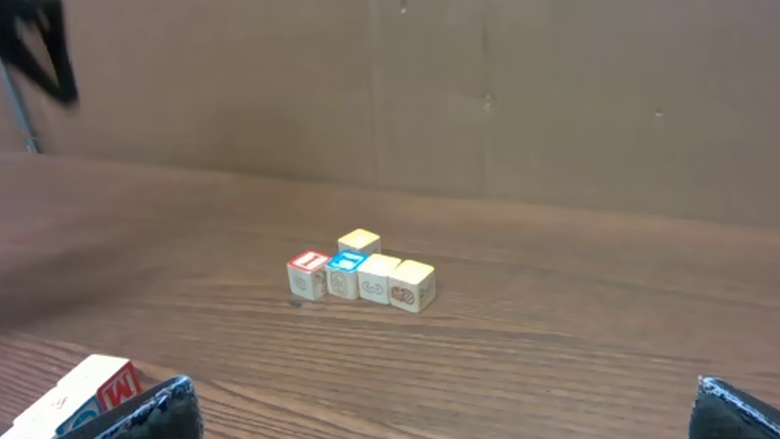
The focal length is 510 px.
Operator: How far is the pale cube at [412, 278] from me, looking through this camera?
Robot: 42 centimetres.
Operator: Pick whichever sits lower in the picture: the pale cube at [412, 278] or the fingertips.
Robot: The fingertips.
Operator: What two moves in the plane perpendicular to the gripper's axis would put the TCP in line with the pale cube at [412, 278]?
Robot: Left 3 centimetres and down 15 centimetres.
